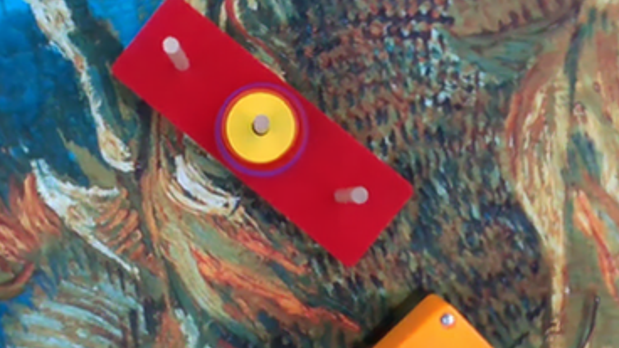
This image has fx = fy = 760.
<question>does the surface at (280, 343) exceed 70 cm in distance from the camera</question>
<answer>No</answer>
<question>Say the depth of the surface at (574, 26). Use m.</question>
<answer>Its depth is about 0.460 m.</answer>
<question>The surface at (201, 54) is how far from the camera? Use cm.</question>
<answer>Around 43.5 cm.</answer>
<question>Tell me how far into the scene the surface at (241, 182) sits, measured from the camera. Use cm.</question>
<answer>About 44.7 cm.</answer>
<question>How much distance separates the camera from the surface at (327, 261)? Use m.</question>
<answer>The camera is 0.452 m from the surface at (327, 261).</answer>
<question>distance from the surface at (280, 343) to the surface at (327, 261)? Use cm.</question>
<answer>Close to 5.6 cm.</answer>
